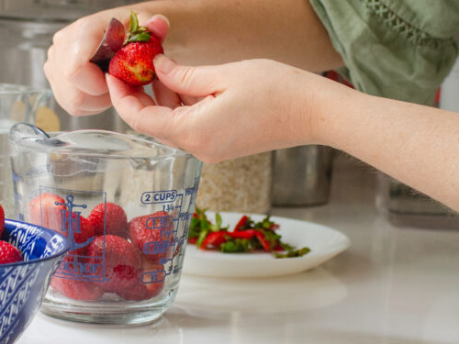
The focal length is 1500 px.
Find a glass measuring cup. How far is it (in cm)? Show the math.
Position in the image: (98, 223)
Opposite edges: (66, 132), (155, 318)
Size in the image = sqrt((155 - 66)^2 + (318 - 132)^2) = 206 px
Physical size: about 12.3 cm
Distance = focal length * physical size / size in the image = 1500 * 12.3 / 206 = 89.6 cm
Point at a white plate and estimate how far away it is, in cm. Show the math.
Position in the image: (267, 260)
Opposite edges: (184, 262), (350, 239)
Size in the image = sqrt((350 - 184)^2 + (262 - 239)^2) = 168 px
Physical size: about 11.2 cm
Distance = focal length * physical size / size in the image = 1500 * 11.2 / 168 = 100.0 cm
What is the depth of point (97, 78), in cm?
91.0
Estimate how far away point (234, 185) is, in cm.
116.1
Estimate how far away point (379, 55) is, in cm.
105.2
